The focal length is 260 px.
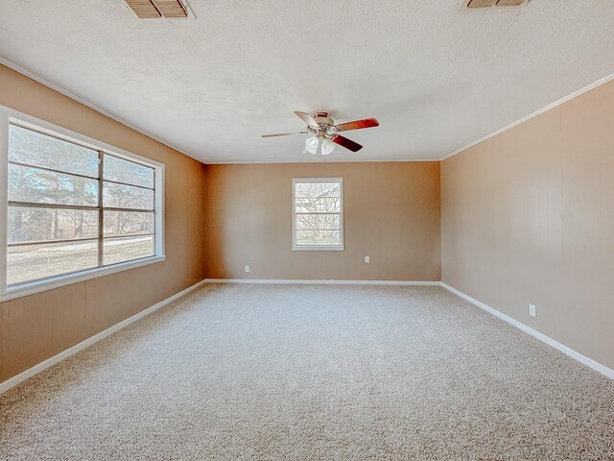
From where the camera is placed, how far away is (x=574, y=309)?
2.47 meters

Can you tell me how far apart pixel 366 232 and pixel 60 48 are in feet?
15.5

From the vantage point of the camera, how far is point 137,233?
3588 millimetres

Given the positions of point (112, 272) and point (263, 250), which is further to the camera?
point (263, 250)

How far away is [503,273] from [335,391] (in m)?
2.90

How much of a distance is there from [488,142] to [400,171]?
1.68 m

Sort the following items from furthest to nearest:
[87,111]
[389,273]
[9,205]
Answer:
[389,273], [87,111], [9,205]

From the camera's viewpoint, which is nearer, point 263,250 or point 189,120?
point 189,120

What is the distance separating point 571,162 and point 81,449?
14.6 ft

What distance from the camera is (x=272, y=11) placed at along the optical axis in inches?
58.2

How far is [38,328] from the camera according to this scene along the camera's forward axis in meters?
2.23

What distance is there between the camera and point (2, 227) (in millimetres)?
1968

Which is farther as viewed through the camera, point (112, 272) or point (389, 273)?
point (389, 273)

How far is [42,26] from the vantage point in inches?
62.9

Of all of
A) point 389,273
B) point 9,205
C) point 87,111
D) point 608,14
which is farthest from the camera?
point 389,273

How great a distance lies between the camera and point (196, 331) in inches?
120

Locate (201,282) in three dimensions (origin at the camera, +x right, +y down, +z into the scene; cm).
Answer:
(-217, 108, 527)

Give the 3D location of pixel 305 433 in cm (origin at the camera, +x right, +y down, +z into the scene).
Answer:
(-1, 126, 158)

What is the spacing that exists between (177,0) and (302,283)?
180 inches

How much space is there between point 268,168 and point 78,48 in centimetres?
360

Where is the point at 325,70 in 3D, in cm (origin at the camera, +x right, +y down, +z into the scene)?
(15, -128, 204)

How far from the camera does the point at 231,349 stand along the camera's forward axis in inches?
104

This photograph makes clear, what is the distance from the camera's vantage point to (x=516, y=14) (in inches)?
59.1
